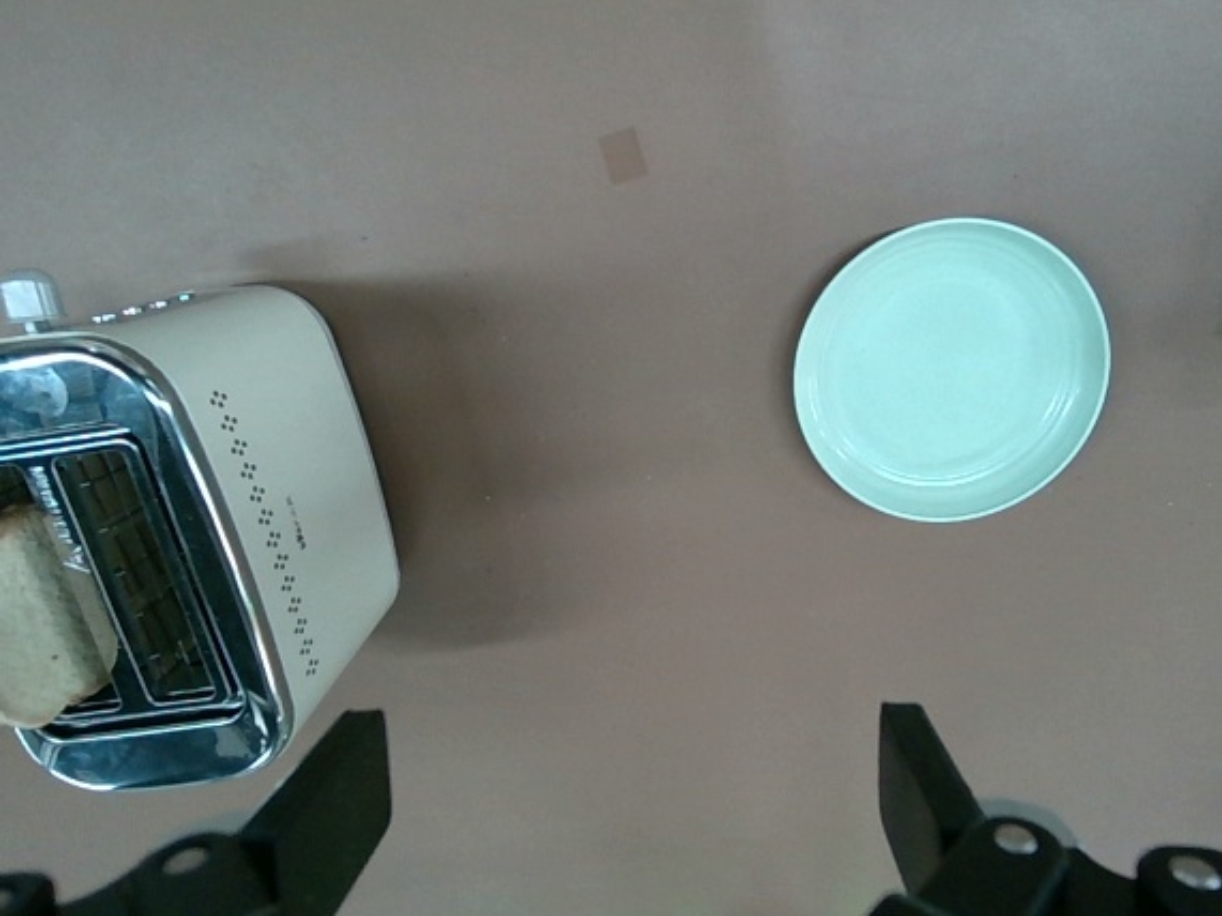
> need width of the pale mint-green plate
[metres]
0.199
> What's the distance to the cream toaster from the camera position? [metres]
0.427
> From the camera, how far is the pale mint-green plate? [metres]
0.539
